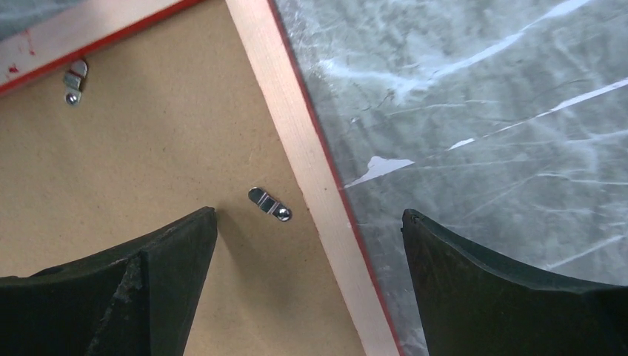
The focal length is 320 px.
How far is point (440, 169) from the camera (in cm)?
15.2
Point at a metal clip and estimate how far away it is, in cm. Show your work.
Position in the image: (271, 207)
Endpoints: (249, 190), (289, 219)
Apparent span = √((289 - 249)² + (219 - 190)²) = 49 px
True span ≈ 2.3 cm
Distance = focal length · true span / apparent span = 320 · 2.3 / 49 = 15.0 cm
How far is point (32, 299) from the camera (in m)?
0.06
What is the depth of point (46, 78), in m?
0.15
